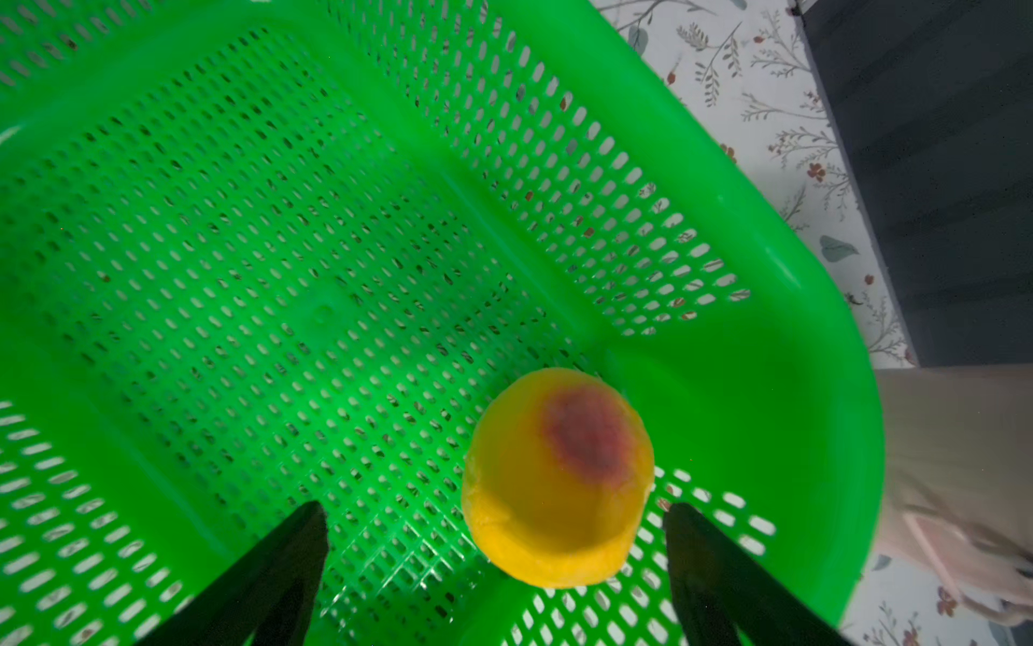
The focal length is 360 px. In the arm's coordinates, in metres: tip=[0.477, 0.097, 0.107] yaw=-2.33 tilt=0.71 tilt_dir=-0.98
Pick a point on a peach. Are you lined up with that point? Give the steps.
Peach: at (559, 481)
Going straight down, the gripper lands at: (488, 500)
Offset right in the image ≈ 0.021 m
Offset up in the image ≈ 0.007 m
Image right, in the arm's axes = (cos(yaw), sin(yaw)) = (cos(-2.33), sin(-2.33)) = (-0.688, -0.725)
Image up, in the arm's axes = (-sin(yaw), cos(yaw)) = (0.725, -0.688)
Move = offset right × image right + offset up × image up = 0.021 × (-0.688, -0.725) + 0.007 × (0.725, -0.688) = (-0.009, -0.020) m
Target = tip + move = (0.477, 0.097) + (-0.009, -0.020) = (0.468, 0.077) m
Length of the move = √((-0.009)² + (-0.020)²) = 0.022 m
Lined up (within 0.02 m)? 0.022 ≥ 0.02, so no
